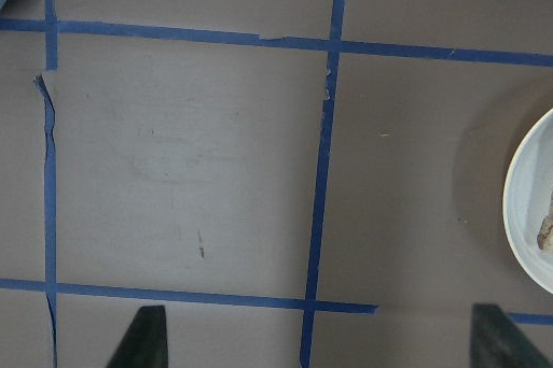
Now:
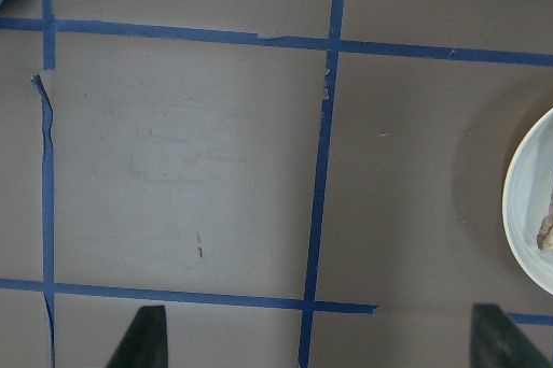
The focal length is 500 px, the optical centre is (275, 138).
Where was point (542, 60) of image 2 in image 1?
[542, 61]
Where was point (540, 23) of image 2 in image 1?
[540, 23]
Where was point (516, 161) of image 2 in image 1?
[517, 161]
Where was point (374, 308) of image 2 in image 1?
[375, 308]
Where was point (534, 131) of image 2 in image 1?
[534, 132]
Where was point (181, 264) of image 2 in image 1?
[183, 264]
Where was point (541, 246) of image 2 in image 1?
[542, 246]
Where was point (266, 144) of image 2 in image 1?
[268, 145]
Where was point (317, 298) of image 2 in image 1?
[318, 298]
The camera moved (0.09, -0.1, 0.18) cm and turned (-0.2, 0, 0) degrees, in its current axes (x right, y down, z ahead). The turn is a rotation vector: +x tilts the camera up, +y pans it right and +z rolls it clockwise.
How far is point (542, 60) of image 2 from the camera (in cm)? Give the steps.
Match in image 1: (542, 61)
Lens distortion: small
With the camera's turn undone = (542, 61) rotated by (0.2, 0, 0) degrees = (542, 59)
Shift in y = 59 - 60 = -1 px, too small to triangulate
Depth ~ 42.3 cm
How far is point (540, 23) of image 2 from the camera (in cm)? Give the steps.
Match in image 1: (540, 23)
Lens distortion: small
With the camera's turn undone = (540, 23) rotated by (0.2, 0, 0) degrees = (540, 21)
Shift in y = 21 - 23 = -2 px, too small to triangulate
Depth ~ 41.7 cm
